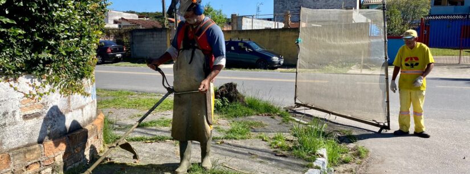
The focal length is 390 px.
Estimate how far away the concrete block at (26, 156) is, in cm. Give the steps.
Opposite edges: (11, 157), (42, 150)
True span ≈ 28.1 cm
Span in pixels = √((42 - 11)² + (157 - 150)²) = 32 px
Depth = focal length × true span / span in pixels = 390 × 28.1 / 32 = 342.5 cm
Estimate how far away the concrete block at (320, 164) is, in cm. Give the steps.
Opposite edges: (312, 163), (327, 163)
True span ≈ 16.4 cm
Span in pixels = 327 - 312 = 15 px
Depth = focal length × true span / span in pixels = 390 × 16.4 / 15 = 426.4 cm
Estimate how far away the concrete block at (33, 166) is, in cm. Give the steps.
Opposite edges: (25, 168), (40, 164)
True span ≈ 13.5 cm
Span in pixels = √((40 - 25)² + (168 - 164)²) = 16 px
Depth = focal length × true span / span in pixels = 390 × 13.5 / 16 = 329.1 cm
